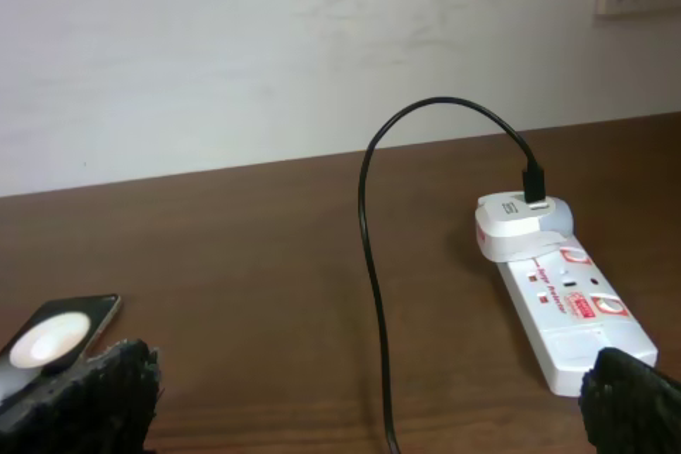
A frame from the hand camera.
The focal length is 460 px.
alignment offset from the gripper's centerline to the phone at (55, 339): 25.1 cm to the left / 17.5 cm down
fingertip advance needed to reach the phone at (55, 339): 20.3 cm
